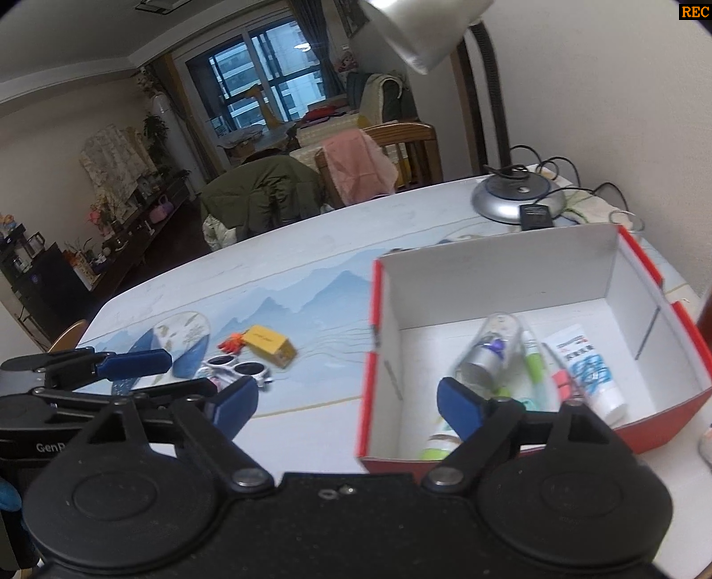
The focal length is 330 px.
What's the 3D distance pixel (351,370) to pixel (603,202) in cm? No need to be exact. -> about 53 cm
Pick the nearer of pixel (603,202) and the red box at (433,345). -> the red box at (433,345)
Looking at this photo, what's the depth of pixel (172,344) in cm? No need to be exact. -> about 53 cm
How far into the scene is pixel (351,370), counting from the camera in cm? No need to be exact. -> about 38 cm
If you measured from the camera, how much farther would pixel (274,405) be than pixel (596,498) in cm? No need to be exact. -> about 33 cm
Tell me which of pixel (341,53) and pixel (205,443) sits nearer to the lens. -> pixel (205,443)
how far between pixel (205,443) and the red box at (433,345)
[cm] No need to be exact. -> about 33 cm
